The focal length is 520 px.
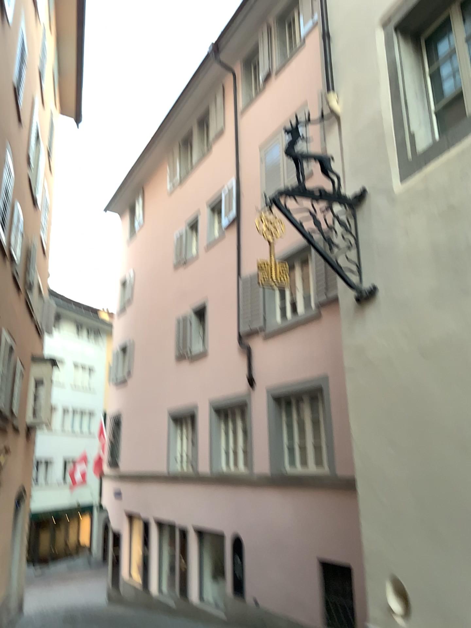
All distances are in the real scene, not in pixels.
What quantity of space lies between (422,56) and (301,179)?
1358 mm

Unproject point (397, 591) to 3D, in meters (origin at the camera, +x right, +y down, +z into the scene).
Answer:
(1.17, 2.03, 3.81)

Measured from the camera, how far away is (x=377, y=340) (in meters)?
4.24

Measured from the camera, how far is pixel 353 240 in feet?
15.2

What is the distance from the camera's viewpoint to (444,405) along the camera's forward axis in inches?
139

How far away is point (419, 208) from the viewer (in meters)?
3.88

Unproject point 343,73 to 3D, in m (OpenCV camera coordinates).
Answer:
(1.00, -2.23, 4.89)

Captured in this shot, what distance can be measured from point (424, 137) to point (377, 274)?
1.12 m

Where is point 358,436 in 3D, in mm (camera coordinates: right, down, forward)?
(1027, 1050, 4418)

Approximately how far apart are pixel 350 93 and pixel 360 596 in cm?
438

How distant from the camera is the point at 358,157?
183 inches

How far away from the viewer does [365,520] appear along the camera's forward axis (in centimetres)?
424

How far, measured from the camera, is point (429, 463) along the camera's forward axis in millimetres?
3611

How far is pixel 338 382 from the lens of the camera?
4.77 meters

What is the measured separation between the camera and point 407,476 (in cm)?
382
